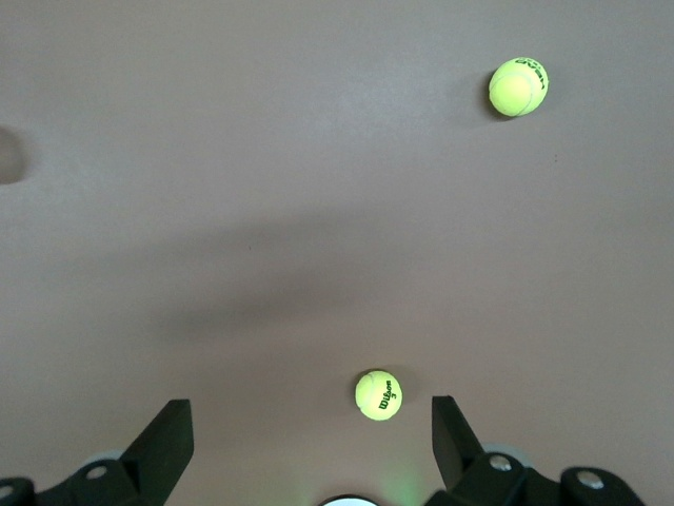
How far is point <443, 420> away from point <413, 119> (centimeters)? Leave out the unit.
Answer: 46.9
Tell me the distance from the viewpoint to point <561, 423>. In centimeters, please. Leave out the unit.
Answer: 64.5
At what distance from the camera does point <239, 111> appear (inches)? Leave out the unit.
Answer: 20.9
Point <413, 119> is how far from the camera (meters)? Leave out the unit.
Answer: 0.536
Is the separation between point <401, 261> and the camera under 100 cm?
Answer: yes
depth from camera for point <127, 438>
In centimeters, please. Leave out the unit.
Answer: 64.4
